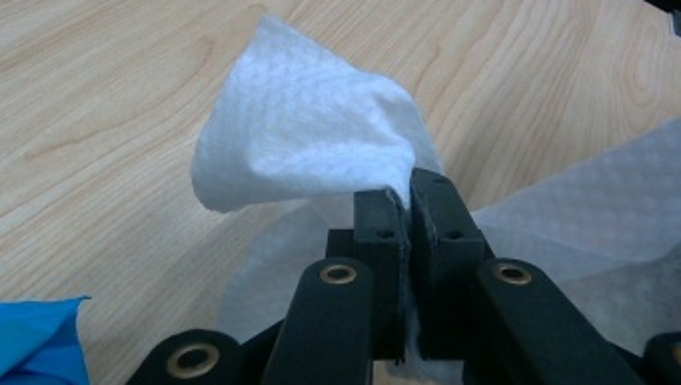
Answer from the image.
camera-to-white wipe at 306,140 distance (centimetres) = 11
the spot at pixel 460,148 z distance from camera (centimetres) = 21
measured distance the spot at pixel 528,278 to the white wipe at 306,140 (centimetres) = 6
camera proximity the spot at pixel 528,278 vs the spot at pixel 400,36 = spot at pixel 528,278
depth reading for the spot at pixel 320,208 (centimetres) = 11
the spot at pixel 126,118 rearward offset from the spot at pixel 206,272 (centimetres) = 3
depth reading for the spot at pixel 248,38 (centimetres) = 22
